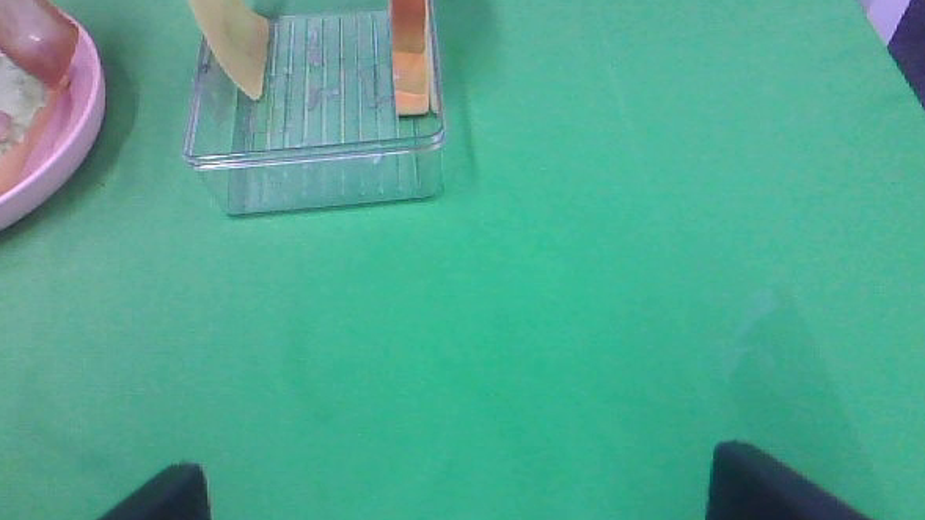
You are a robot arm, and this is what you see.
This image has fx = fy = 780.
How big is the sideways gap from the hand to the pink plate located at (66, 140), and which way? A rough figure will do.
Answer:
Left: 20cm
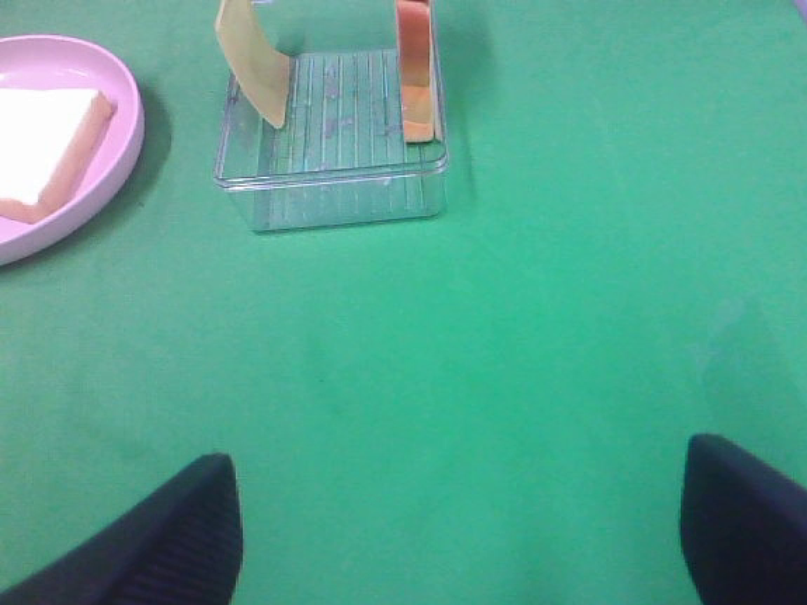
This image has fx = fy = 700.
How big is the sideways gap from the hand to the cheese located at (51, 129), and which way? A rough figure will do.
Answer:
Left: 25cm
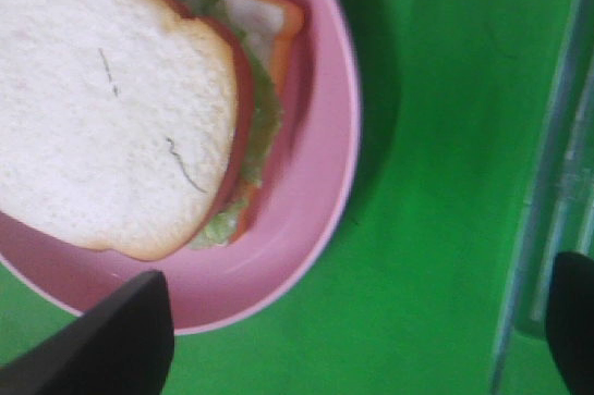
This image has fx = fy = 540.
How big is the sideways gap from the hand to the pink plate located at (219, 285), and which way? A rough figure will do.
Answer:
Left: 6cm
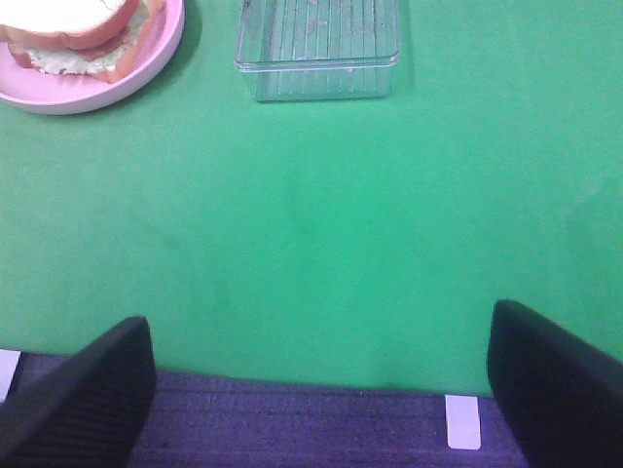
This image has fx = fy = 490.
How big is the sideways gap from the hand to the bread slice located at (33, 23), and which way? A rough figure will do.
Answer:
Left: 23cm
